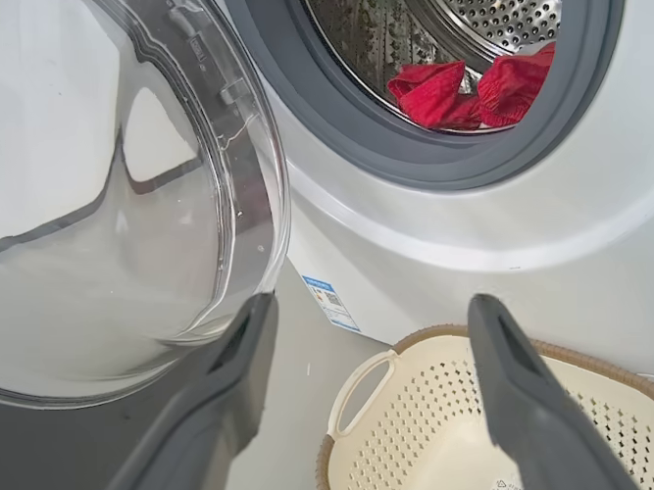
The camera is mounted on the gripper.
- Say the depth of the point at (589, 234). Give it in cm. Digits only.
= 33.3
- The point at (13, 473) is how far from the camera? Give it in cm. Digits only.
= 23.1
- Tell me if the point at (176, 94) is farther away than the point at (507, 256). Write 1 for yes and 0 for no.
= 0
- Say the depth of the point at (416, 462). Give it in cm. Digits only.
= 53.4
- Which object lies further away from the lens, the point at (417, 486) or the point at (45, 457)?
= point at (417, 486)
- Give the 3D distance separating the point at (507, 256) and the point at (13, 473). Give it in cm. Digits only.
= 36.7
